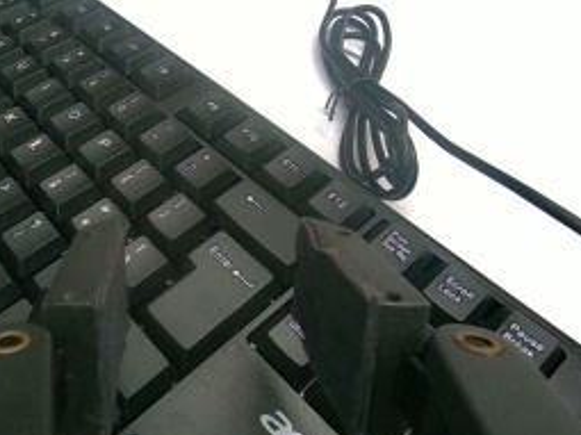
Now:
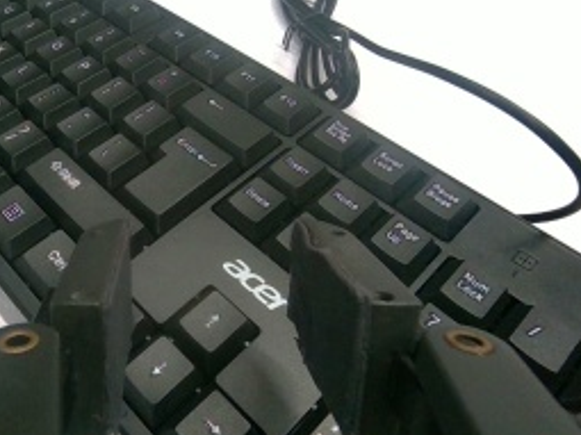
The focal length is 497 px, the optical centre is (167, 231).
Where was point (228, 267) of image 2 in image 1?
[267, 422]
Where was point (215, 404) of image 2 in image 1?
out of view
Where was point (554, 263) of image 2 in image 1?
out of view
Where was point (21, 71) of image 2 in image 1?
[34, 147]
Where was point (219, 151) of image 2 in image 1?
[258, 265]
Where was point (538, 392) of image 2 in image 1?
on the gripper
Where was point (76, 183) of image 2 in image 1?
hidden
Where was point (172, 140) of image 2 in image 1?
[203, 247]
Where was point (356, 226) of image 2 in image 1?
hidden
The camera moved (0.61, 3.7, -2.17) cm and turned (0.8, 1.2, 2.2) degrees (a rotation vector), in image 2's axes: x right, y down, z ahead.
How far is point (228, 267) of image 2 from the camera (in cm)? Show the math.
In image 1: (267, 422)
Lens distortion: small
With the camera's turn undone = (267, 422) rotated by (-0.8, -1.2, -2.2) degrees = (264, 425)
Shift in y = 425 - 267 = 158 px
Pixels from centre = 425 - 231 = 194 px
Depth = (focal length * move down - pixels from centre * move ahead) / shift = (497 * 3.7 - 194 * (-2.17)) / 158 = (1838.9 - (-420.98)) / 158 = 2259.88 / 158 = 14.3 cm
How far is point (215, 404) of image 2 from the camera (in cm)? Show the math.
In image 1: out of view, so can't triangulate
Depth by eye ~ 11.8 cm
